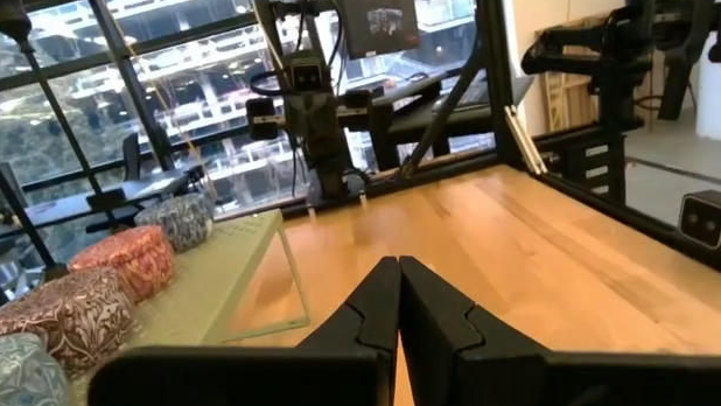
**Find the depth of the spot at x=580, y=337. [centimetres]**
31.2 cm.

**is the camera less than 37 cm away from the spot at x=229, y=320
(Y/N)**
Y.

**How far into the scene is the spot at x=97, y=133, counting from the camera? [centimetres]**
335.8 cm.

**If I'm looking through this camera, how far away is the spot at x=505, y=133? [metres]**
0.763 m.

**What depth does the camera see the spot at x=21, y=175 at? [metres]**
3.342 m.

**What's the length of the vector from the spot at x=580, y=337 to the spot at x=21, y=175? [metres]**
4.434 m.

